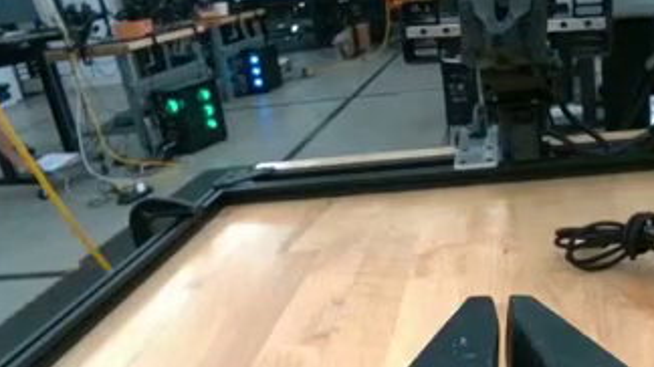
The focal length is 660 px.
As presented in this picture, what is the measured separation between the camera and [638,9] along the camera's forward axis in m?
0.96

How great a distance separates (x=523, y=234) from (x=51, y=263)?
305.4 centimetres

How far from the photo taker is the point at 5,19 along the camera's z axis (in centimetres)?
438.7

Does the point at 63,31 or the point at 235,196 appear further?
the point at 63,31

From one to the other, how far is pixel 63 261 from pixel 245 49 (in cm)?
338.7

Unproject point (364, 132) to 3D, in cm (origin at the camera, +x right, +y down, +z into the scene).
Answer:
(26.8, -34.8, 450.9)

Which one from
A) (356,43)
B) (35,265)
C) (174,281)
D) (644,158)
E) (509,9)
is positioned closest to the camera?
(509,9)

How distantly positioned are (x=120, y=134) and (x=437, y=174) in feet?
14.86

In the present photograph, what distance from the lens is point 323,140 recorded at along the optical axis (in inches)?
177.67

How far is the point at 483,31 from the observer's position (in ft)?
1.72

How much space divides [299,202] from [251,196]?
0.06m

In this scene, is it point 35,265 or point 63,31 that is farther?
point 63,31

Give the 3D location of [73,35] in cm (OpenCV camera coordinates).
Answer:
(-161.7, -95.9, 464.9)

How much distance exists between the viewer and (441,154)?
83.3 centimetres

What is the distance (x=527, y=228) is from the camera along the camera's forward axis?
591mm

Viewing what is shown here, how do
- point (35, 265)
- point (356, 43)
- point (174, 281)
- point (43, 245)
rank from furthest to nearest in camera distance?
point (356, 43), point (43, 245), point (35, 265), point (174, 281)

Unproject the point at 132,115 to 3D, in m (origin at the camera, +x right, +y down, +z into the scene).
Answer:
(-1.334, -0.466, 4.912)

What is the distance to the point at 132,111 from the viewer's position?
487.3 cm

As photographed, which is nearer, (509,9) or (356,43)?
(509,9)

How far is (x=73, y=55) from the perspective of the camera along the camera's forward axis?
4.54 meters

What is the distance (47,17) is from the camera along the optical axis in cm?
454.4

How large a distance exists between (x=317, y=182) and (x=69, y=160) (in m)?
4.12
